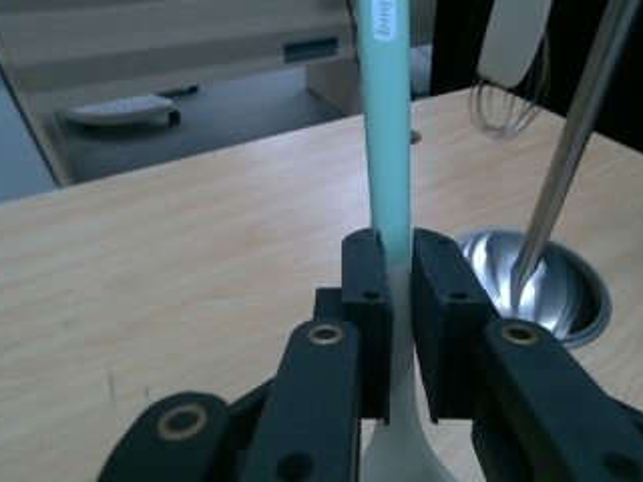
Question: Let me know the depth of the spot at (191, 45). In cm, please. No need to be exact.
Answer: The distance between the lens and the spot at (191, 45) is 137 cm.

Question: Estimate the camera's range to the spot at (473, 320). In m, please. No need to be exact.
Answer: Measured from the camera, the spot at (473, 320) is 0.07 m away.

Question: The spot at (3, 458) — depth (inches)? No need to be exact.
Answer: In camera coordinates, the spot at (3, 458) has a depth of 11 in.

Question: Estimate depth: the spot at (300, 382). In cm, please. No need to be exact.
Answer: The spot at (300, 382) is at a depth of 6 cm.

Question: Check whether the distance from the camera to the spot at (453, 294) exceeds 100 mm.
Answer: nope

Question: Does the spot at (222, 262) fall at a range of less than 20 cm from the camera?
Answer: nope

